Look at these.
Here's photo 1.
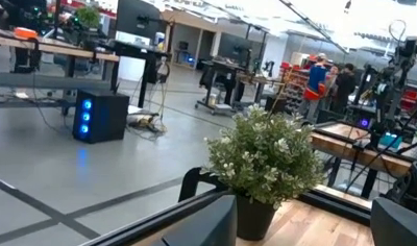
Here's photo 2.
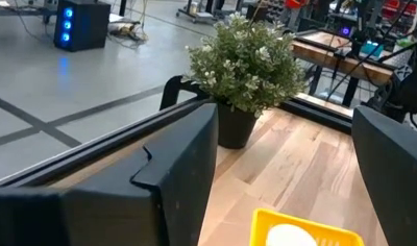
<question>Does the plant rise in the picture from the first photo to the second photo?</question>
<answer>Yes.</answer>
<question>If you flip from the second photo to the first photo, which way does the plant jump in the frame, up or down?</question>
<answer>Down.</answer>
